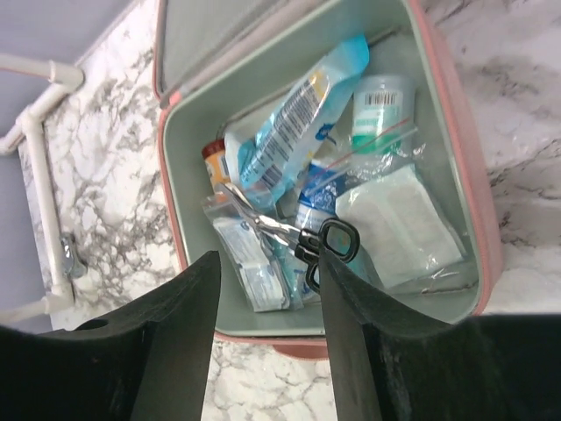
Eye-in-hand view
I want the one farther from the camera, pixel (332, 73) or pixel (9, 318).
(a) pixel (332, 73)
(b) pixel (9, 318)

(b) pixel (9, 318)

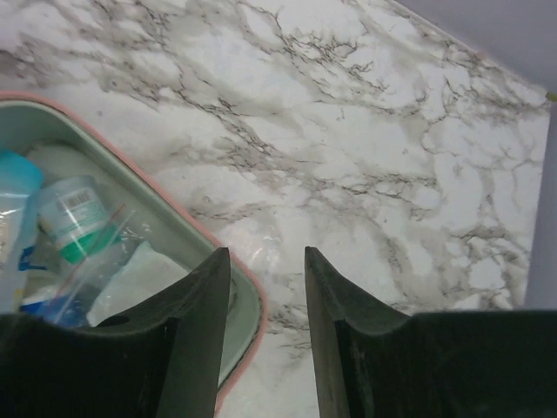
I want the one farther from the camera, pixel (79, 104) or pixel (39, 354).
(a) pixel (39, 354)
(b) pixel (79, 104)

(b) pixel (79, 104)

